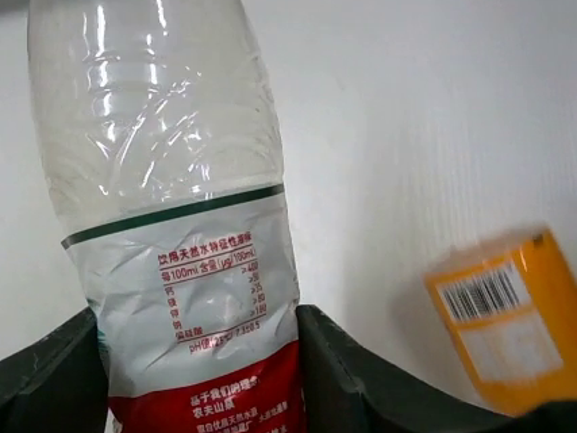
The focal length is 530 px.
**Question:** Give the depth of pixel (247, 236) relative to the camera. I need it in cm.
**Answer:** 11.6

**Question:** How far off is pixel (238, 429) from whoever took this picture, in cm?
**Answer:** 10.8

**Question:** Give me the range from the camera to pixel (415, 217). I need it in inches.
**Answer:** 13.4

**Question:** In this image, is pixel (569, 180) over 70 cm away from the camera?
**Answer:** No.

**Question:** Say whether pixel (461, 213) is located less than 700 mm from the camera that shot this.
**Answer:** Yes.

